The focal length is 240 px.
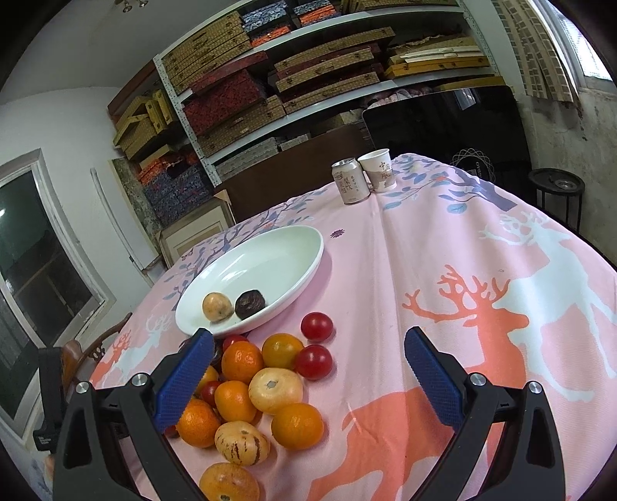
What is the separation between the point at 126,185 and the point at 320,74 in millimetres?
1448

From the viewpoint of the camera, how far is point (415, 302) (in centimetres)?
20.1

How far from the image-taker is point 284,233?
16.91 inches

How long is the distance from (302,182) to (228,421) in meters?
1.203

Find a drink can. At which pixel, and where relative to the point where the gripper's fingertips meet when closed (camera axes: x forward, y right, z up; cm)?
[350, 181], offset (33.8, 8.2, 20.6)

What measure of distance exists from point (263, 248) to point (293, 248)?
73mm

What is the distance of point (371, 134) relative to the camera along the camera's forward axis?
3.262 ft

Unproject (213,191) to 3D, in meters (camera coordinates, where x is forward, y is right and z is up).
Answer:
(1.385, -0.622, 0.460)

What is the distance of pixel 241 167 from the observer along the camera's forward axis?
50.07 inches

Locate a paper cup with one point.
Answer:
(380, 170)

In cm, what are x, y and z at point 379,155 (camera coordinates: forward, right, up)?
(43.4, 14.1, 21.8)

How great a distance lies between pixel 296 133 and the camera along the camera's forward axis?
4.058ft

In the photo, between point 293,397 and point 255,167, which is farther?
point 255,167

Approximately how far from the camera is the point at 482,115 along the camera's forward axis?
2.706 ft

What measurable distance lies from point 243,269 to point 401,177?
401 mm

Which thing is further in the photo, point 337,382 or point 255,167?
point 255,167

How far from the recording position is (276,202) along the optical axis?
127.7cm

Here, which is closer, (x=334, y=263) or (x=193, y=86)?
(x=334, y=263)

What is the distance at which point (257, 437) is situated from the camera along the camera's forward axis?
13.2 cm
